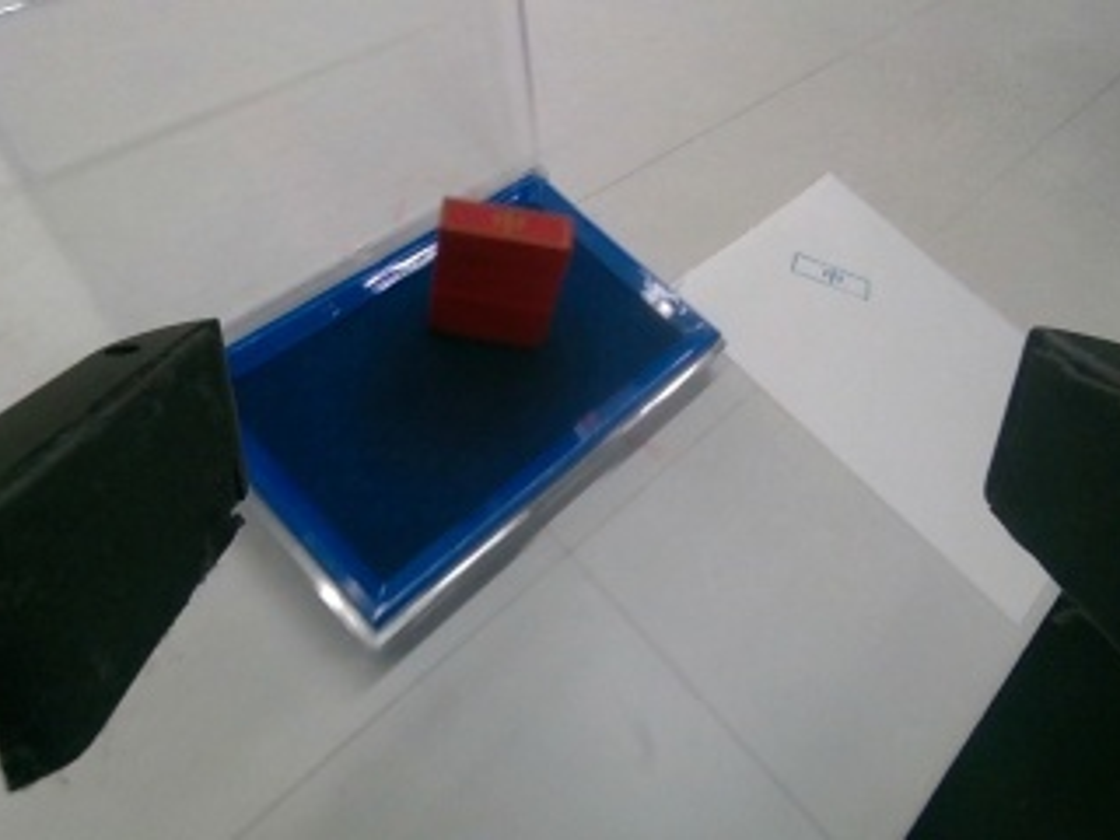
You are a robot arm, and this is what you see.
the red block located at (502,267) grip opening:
3.2 cm
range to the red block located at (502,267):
19.4 cm
